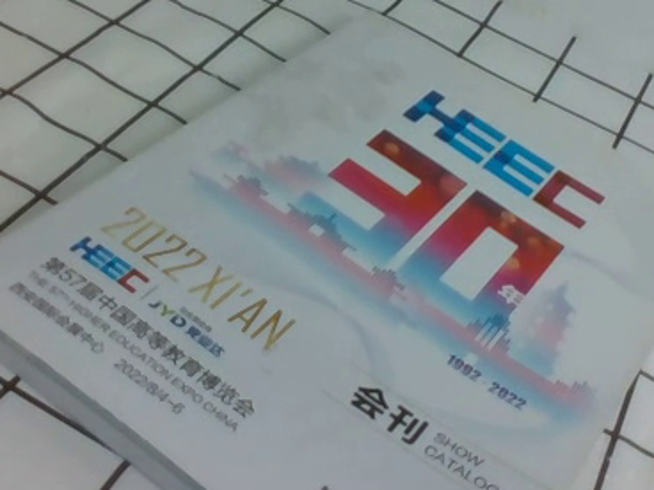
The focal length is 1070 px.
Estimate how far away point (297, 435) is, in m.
0.365
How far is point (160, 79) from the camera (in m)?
0.509
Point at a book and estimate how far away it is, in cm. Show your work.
Location: (356, 306)
Edge pixels: (145, 151), (588, 455)
Size in the image = sqrt((588 - 145)^2 + (455 - 151)^2) = 537 px
True size: about 21.3 cm
Depth = focal length * true size / size in the image = 1070 * 21.3 / 537 = 42.4 cm
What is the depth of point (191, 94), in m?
0.506
